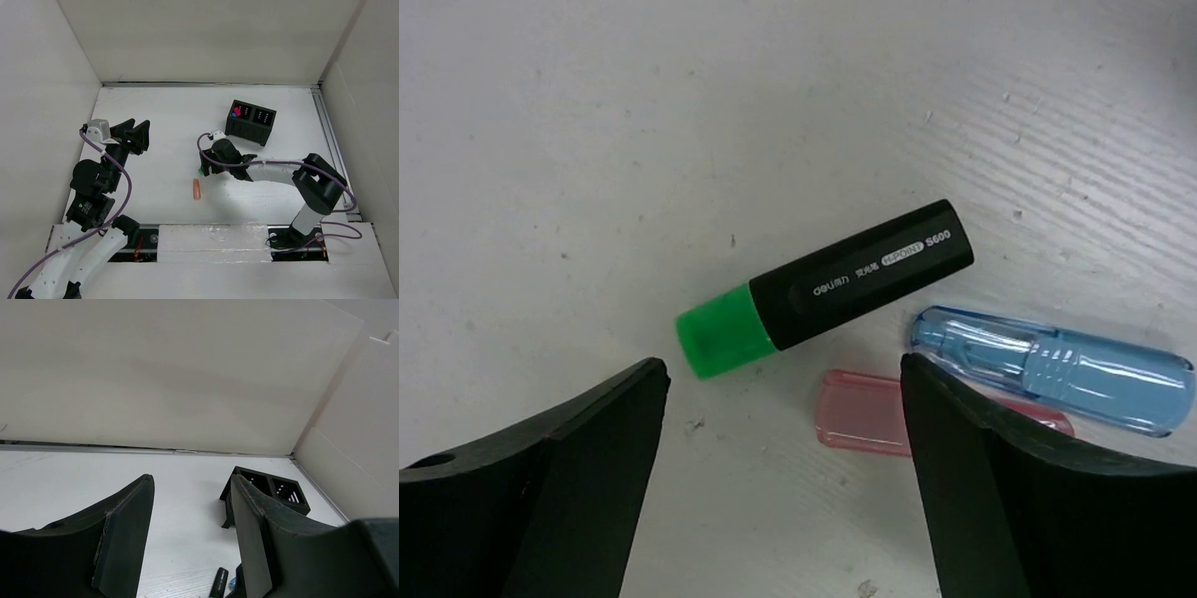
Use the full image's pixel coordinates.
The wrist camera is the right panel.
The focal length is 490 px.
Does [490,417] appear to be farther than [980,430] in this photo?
Yes

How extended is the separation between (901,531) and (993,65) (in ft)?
0.54

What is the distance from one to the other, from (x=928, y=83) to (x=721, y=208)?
0.278 ft

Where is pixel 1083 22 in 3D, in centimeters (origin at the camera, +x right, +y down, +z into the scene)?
(9.1, -9.0, 15.6)

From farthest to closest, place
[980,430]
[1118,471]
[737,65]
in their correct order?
1. [737,65]
2. [980,430]
3. [1118,471]

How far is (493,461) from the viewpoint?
7.2 cm

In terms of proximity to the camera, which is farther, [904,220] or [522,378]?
[522,378]

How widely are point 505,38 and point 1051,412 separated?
0.826 ft

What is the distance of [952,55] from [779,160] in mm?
68

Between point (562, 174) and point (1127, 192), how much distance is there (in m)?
0.20

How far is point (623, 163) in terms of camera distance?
0.19 metres

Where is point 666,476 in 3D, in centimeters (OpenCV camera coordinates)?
(-5.3, 6.9, 19.6)

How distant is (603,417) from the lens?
10.1 cm

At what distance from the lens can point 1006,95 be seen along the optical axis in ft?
0.53

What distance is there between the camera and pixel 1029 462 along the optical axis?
0.07 metres

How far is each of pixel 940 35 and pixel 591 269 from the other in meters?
0.15

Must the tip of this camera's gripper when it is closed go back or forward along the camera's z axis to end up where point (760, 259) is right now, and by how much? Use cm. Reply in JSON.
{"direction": "forward", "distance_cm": 3.3}

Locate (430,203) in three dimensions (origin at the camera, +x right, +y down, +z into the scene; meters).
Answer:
(-0.159, -0.043, 0.210)

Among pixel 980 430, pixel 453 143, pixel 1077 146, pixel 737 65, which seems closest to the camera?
pixel 980 430

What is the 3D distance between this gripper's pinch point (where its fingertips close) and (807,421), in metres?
0.04

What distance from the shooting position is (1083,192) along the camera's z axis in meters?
0.16

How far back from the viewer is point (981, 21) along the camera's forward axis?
162 mm

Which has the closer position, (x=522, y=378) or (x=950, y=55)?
(x=950, y=55)

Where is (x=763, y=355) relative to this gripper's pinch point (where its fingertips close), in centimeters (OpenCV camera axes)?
(-0.8, -0.1, 2.5)

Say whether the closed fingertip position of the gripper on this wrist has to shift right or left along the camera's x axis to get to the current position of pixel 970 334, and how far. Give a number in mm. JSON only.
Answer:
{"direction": "right", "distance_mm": 62}

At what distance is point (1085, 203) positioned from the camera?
15.9 cm

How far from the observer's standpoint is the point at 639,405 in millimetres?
124
